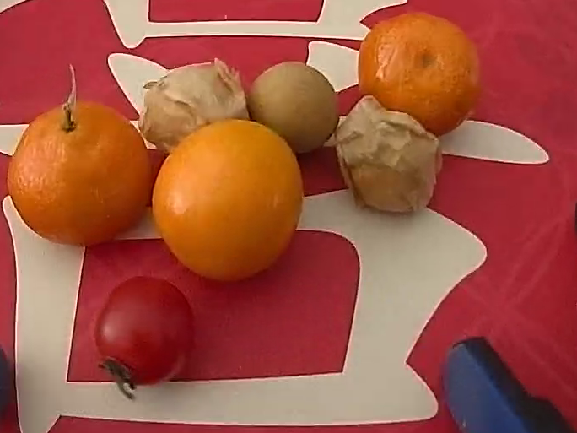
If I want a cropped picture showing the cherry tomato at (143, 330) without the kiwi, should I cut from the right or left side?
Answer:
right
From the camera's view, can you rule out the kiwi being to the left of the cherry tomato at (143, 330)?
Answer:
yes
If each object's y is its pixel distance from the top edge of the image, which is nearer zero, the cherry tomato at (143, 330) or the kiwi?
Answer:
the kiwi
